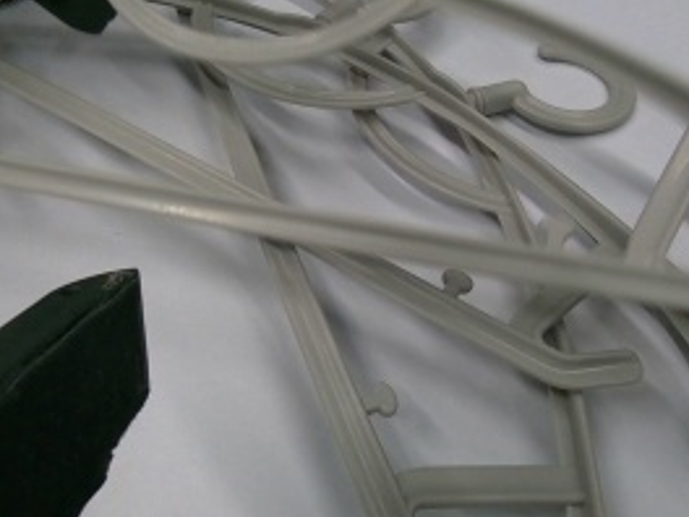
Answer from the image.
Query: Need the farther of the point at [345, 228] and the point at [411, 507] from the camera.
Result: The point at [345, 228].
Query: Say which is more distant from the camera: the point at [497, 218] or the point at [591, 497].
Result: The point at [497, 218].
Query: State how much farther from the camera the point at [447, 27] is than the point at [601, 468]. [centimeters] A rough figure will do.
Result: 13 centimeters.
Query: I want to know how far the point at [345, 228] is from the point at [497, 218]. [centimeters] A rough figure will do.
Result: 6 centimeters.
